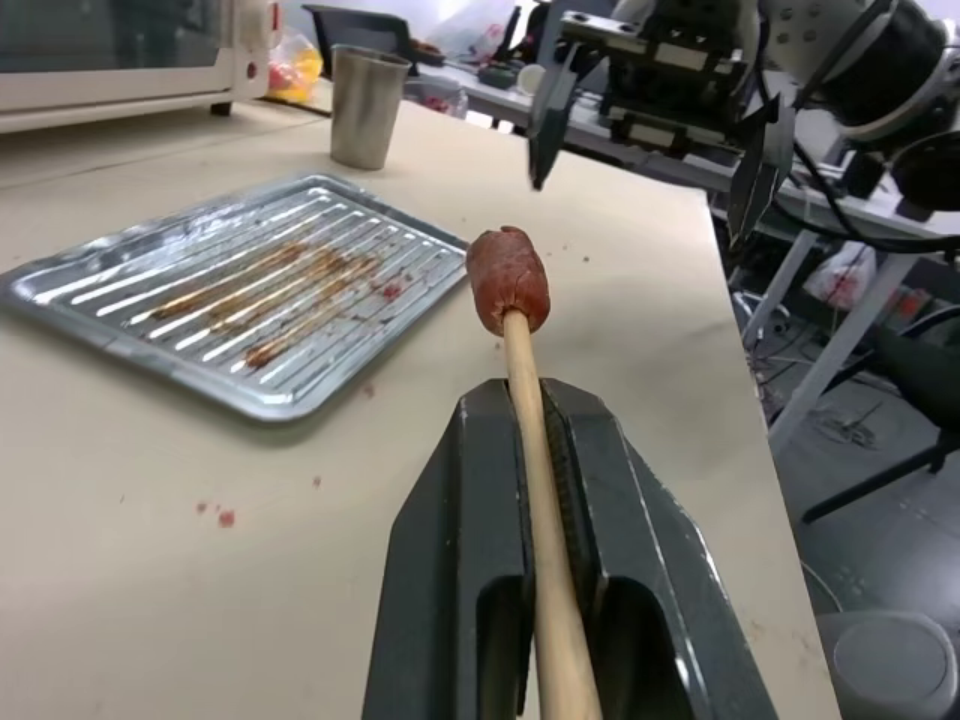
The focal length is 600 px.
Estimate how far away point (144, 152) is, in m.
0.422
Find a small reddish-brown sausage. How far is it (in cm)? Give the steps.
Pixel: (504, 269)
Edges: (473, 289), (544, 272)
Size in the image = √((544 − 473)² + (289 − 272)²) = 73 px
Physical size ≈ 1.7 cm
Depth = focal length × physical size ÷ size in the image = 600 × 1.7 ÷ 73 = 14.0 cm
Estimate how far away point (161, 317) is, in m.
0.251
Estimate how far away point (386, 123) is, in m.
0.499
